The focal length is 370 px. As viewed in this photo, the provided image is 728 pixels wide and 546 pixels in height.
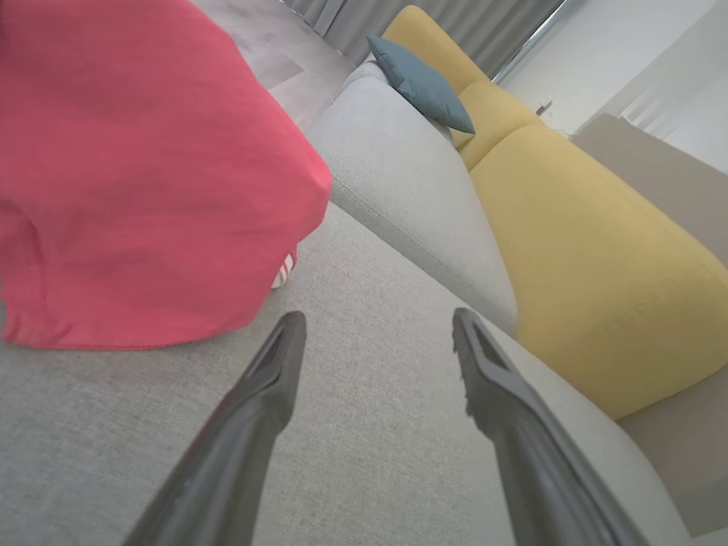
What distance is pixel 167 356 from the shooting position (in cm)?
19.8

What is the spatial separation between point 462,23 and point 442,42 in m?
0.895

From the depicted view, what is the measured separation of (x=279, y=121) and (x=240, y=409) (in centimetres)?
16.0

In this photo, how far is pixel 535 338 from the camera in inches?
30.33

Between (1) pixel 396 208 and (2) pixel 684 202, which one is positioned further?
(2) pixel 684 202

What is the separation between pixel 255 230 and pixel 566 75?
101.84 inches

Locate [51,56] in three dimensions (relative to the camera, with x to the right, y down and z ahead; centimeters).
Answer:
(-11.9, -8.2, 14.2)

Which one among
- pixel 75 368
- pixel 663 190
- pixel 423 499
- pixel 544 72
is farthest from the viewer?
pixel 544 72

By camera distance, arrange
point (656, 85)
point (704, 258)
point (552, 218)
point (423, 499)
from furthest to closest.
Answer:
point (656, 85) → point (552, 218) → point (704, 258) → point (423, 499)

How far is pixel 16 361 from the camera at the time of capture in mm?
158

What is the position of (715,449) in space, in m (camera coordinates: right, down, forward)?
(0.683, 0.342, 0.651)

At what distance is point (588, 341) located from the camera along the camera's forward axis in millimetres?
696

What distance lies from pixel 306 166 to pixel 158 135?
0.072 metres

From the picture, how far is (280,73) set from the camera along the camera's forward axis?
1849 millimetres

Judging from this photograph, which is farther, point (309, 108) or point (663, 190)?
point (309, 108)

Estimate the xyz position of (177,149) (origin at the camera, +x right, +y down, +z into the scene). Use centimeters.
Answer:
(-8.1, -5.4, 16.5)

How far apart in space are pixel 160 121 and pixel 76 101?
31mm

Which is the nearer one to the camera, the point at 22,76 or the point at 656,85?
the point at 22,76

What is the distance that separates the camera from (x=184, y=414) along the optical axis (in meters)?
0.185

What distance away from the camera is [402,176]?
741 millimetres

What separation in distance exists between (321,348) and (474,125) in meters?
1.895

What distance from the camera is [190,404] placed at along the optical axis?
0.190 metres

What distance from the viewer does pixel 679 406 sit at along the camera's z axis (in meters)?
0.745
